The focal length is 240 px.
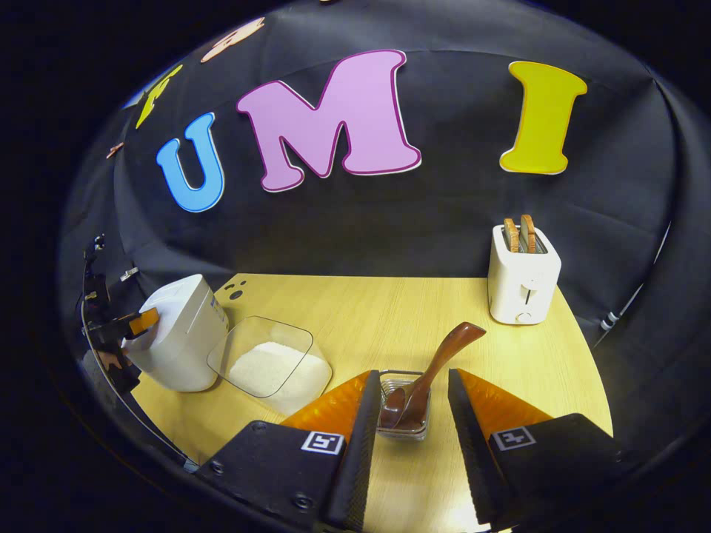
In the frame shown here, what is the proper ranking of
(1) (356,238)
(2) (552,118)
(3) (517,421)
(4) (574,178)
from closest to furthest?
(3) (517,421) < (2) (552,118) < (4) (574,178) < (1) (356,238)

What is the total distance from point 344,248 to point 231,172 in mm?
382

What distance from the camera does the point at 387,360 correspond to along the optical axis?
1.359 ft

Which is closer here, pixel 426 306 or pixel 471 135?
pixel 471 135

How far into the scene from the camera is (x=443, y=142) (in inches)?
14.25

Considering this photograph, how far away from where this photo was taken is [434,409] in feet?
0.952

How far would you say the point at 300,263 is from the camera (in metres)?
0.727

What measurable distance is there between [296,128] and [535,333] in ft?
2.194

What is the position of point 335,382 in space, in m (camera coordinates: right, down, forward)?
(-0.046, 0.241, 0.394)

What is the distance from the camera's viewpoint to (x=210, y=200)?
556 mm

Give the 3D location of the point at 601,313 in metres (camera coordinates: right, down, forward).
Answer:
(0.659, 0.146, 0.372)

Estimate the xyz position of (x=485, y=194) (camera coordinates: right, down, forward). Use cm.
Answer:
(26.1, -17.5, 41.7)

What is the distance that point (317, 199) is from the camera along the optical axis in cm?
52.0

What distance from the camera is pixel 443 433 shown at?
247 millimetres

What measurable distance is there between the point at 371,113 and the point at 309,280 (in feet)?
1.887

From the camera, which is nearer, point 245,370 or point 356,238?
point 245,370

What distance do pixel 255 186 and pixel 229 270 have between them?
472 mm

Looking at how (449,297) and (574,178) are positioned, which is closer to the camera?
(574,178)

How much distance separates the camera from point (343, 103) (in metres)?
0.338

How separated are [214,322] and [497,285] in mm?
641

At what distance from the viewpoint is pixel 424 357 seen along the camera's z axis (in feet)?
1.311

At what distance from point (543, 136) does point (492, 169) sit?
0.142 metres

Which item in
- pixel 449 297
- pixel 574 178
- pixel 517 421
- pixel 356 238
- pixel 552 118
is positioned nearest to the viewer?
pixel 517 421
